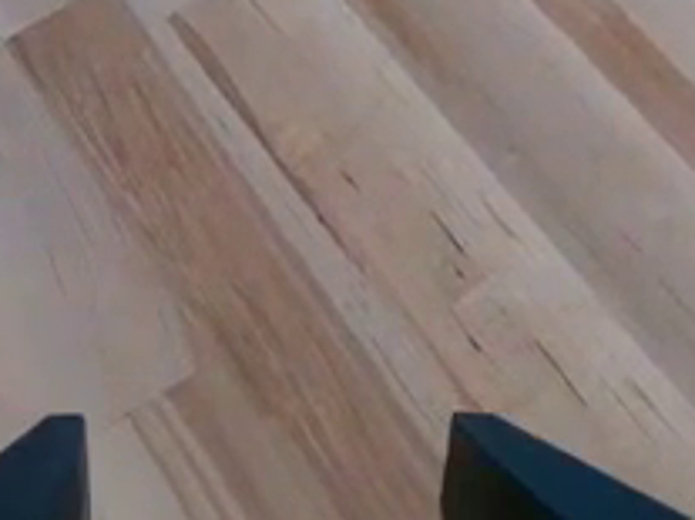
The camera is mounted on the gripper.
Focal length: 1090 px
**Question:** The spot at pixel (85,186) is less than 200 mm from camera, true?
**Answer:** No.

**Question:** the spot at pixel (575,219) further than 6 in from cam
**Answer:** Yes.

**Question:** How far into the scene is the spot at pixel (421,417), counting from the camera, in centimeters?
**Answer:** 27.4 cm.

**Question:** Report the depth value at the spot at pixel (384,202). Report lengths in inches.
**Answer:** 11.7 in.

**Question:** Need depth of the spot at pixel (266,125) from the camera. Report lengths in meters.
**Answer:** 0.304 m.

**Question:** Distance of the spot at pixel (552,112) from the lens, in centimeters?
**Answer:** 30.9 cm.

